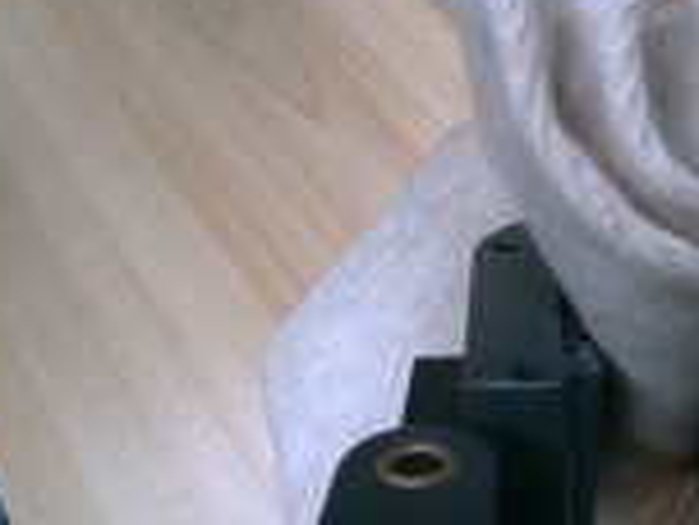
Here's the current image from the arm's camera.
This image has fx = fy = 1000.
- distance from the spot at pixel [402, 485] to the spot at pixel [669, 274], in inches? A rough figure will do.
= 1
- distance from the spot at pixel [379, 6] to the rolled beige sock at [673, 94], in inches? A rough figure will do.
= 8
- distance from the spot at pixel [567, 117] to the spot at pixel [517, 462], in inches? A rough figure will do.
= 1
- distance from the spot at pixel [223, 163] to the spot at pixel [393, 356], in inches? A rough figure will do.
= 7
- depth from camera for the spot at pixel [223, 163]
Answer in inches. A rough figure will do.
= 11
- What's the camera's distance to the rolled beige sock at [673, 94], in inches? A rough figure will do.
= 3
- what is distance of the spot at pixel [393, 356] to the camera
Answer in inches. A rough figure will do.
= 4
